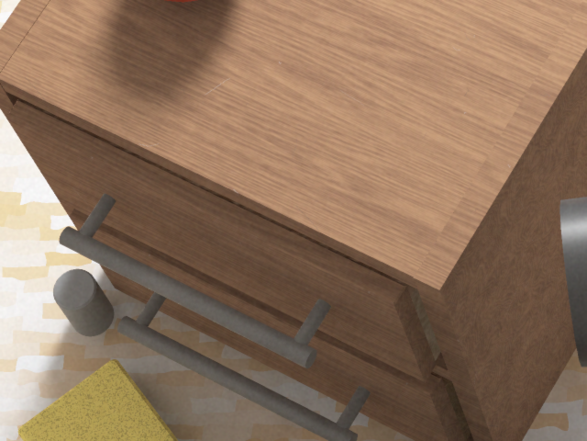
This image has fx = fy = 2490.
### Estimate the distance that separates the spot at pixel (33, 293) and the cylinder at (83, 302).
About 0.07m

### I want to know how far the cylinder at (83, 302) is from the camera.
About 1.49m

### Does the spot at pixel (425, 41) lie beyond 2m of the camera?
No

### Could you work out the distance between the spot at pixel (81, 96) and the spot at pixel (425, 41)?
About 0.18m

### i need the depth for the spot at pixel (33, 293)
About 1.55m

